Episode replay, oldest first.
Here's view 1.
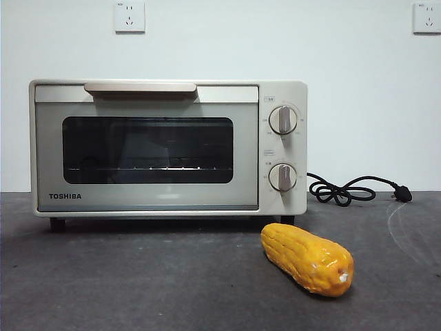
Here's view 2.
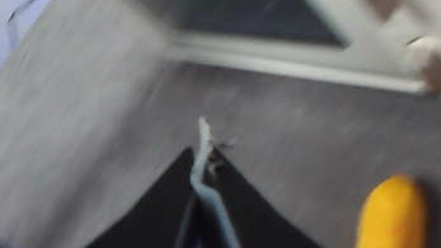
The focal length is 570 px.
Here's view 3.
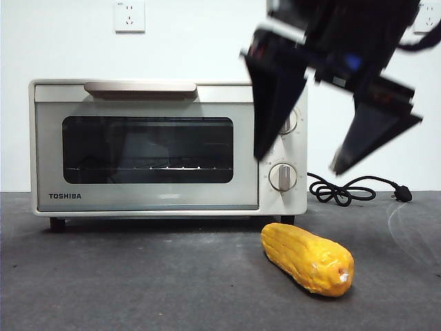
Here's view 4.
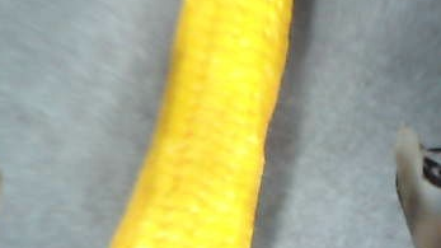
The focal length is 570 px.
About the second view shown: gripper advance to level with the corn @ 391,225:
171 millimetres.
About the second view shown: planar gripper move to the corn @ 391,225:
115 millimetres right, 153 millimetres down.
